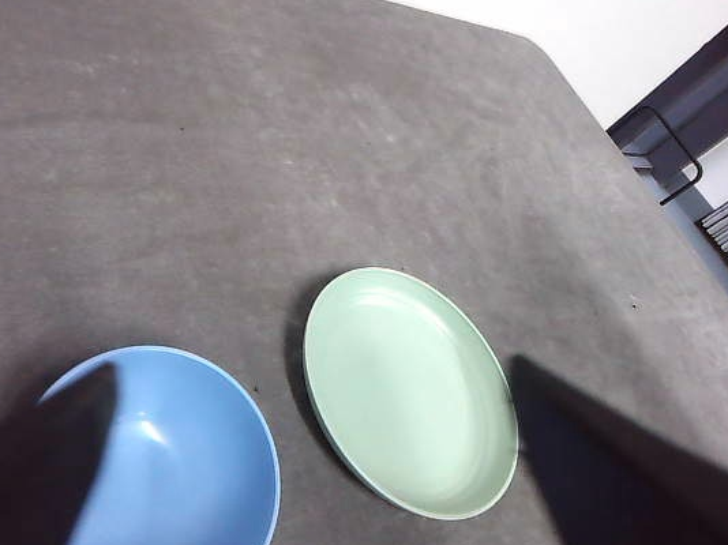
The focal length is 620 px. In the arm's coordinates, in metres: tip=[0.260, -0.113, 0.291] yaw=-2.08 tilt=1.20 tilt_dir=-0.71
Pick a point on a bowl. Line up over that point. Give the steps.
Bowl: at (177, 450)
Going straight down, the gripper lands: below the image
Error right in the image ≈ 0.036 m
Error up in the image ≈ 0.101 m
Image right, in the arm's axes = (cos(yaw), sin(yaw)) = (cos(-2.08), sin(-2.08)) = (-0.487, -0.873)
Image up, in the arm's axes = (-sin(yaw), cos(yaw)) = (0.873, -0.487)
Move = error right × image right + error up × image up = 0.036 × (-0.487, -0.873) + 0.101 × (0.873, -0.487) = (0.071, -0.081) m
Target = tip + move = (0.260, -0.113) + (0.071, -0.081) = (0.331, -0.194) m
Length of the move = √(0.071² + (-0.081)²) = 0.108 m
Lined up to begin with (within 0.02 m)? 0.108 ≥ 0.02, so no
